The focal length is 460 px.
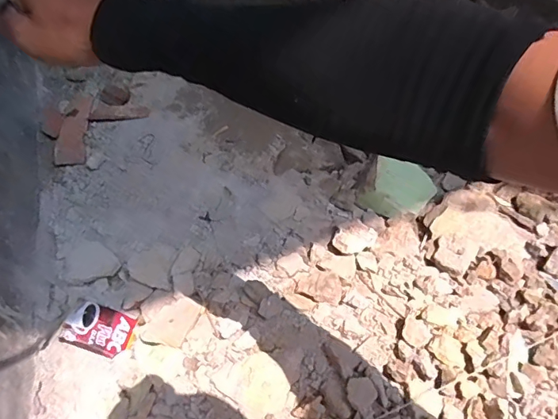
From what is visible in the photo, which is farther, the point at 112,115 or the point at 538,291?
the point at 112,115

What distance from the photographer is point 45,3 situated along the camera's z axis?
1.130 ft

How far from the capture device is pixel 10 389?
0.533 meters

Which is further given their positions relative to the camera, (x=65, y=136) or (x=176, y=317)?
(x=65, y=136)

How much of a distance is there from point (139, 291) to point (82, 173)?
11.84 inches

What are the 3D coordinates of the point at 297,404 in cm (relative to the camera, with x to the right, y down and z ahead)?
(2.6, 26.8, 63.0)

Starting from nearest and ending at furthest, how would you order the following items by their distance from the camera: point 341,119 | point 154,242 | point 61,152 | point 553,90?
point 553,90 → point 341,119 → point 154,242 → point 61,152

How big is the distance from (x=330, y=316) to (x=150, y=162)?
1.547ft

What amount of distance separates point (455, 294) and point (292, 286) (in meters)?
0.267

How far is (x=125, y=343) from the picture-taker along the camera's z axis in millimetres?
696

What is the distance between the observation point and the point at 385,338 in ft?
2.243

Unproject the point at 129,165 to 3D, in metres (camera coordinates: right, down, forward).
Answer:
(-0.296, -0.087, 0.908)

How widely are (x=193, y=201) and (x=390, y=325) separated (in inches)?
16.04

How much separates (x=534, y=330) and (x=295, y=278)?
1.206ft

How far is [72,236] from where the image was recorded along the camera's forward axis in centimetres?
77.9

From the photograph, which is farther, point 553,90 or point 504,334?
point 504,334

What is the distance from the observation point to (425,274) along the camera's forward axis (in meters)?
0.769

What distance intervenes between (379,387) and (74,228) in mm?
560

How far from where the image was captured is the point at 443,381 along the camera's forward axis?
25.35 inches

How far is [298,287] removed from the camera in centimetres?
74.9

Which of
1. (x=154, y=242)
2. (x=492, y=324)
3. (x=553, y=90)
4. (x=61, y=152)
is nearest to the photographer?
(x=553, y=90)

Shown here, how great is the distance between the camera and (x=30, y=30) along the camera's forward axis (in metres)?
0.349

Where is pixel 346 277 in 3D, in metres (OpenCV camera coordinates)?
(0.113, 0.113, 0.764)
